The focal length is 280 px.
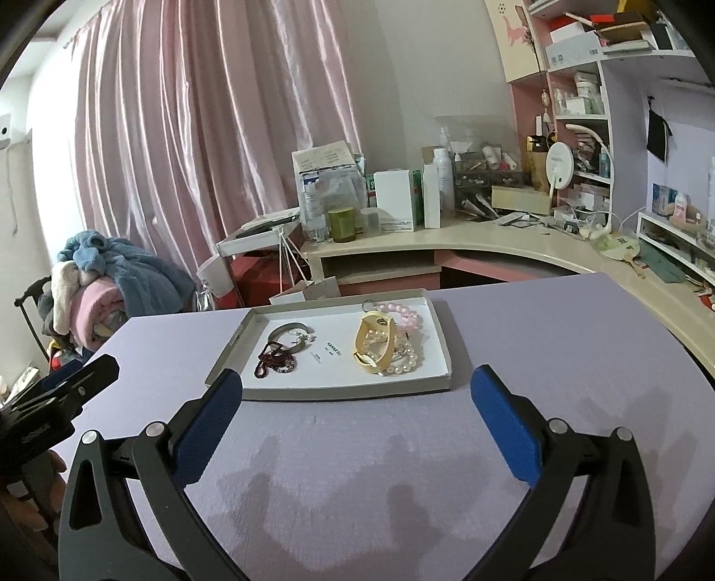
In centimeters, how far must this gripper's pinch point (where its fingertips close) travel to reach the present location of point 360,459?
14.7

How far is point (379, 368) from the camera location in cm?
30.5

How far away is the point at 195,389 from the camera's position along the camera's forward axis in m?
0.323

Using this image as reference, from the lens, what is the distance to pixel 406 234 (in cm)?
79.3

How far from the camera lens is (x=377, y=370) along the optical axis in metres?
0.306

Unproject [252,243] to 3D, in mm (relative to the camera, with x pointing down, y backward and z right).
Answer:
(-130, -718, -287)

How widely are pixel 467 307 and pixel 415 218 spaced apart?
48.0 cm

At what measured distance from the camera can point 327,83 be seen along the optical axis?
2.791 feet

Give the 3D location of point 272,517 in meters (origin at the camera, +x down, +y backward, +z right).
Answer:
(0.194, -0.168, -0.072)

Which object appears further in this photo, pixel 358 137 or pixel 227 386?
pixel 358 137

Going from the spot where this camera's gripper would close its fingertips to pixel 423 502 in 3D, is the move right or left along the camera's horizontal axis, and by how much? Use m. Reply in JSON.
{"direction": "right", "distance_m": 0.053}

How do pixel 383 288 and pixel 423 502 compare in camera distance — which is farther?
pixel 383 288

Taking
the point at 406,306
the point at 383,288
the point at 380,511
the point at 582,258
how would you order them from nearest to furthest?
the point at 380,511, the point at 406,306, the point at 582,258, the point at 383,288

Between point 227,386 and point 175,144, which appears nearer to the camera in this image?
point 227,386

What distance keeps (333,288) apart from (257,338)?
38.1 cm

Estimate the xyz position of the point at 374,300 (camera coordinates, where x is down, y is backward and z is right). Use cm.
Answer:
(1.5, -43.4, 2.8)

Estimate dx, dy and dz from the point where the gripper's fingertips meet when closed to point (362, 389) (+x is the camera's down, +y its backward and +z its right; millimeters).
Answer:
(64, -139, 5)

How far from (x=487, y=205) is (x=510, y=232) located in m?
0.171

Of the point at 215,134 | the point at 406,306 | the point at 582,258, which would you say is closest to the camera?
the point at 406,306

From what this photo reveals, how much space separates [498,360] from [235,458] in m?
0.316

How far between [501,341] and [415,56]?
43.86 inches

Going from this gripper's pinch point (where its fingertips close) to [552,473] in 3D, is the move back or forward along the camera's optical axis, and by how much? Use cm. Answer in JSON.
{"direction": "back", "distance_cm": 8.4}

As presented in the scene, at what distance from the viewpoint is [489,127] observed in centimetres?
88.7

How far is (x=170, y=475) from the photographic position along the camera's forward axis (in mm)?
46

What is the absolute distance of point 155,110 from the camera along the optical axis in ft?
2.571

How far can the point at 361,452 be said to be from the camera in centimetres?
22.4

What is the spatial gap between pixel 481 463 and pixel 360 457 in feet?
0.360
